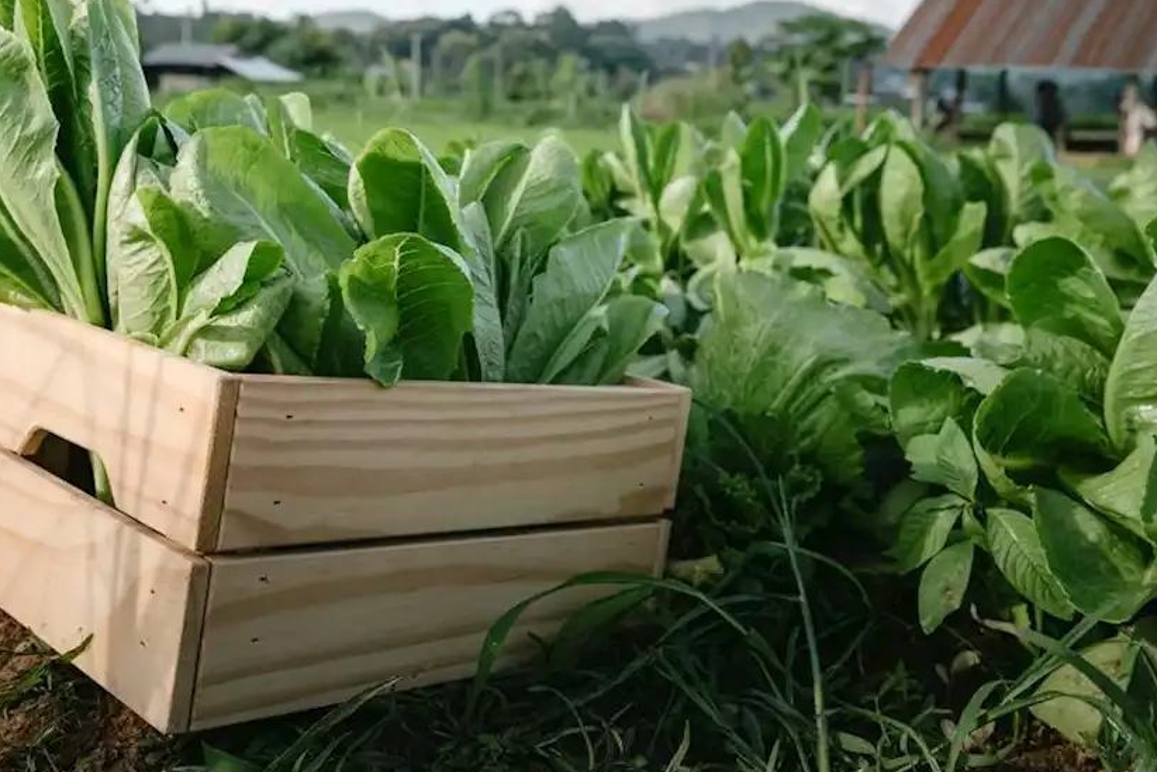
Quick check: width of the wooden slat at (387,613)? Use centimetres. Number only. 8.1
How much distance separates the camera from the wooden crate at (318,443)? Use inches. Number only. 36.0
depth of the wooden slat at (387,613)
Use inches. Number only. 38.1
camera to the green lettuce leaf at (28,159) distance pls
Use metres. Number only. 0.954
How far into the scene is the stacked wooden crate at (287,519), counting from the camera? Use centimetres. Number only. 91.5
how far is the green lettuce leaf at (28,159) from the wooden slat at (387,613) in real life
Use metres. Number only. 0.322
